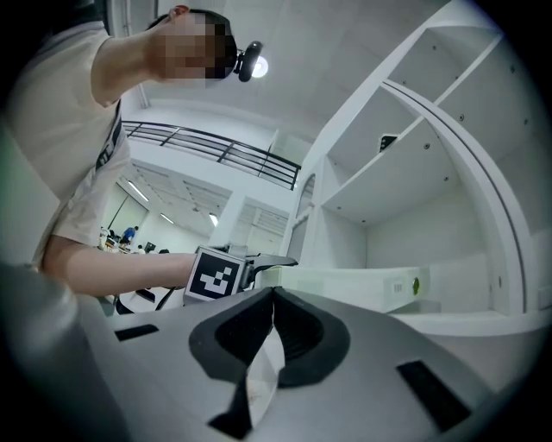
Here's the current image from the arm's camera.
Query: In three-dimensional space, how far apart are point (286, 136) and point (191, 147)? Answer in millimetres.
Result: 2456 millimetres
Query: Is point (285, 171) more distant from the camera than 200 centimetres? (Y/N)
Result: Y
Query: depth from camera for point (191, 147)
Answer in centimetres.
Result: 227.5 centimetres
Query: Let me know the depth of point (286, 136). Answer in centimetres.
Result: 326.2 centimetres
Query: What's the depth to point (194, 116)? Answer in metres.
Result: 2.828 metres
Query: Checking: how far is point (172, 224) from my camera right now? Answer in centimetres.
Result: 458.4 centimetres
